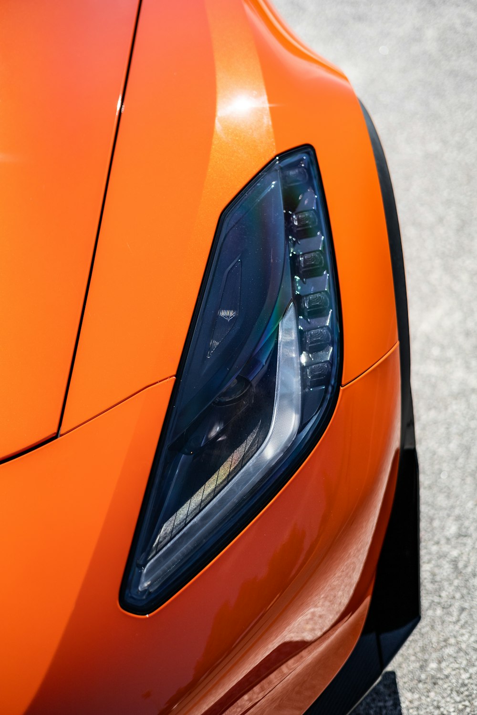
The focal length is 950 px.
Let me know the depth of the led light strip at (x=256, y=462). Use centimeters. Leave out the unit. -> 112.0
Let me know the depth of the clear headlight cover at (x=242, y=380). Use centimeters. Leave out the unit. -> 113.8
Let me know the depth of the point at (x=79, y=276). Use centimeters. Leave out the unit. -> 115.8
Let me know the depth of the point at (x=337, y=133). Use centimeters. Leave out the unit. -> 123.2
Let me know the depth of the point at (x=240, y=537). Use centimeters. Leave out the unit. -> 109.1
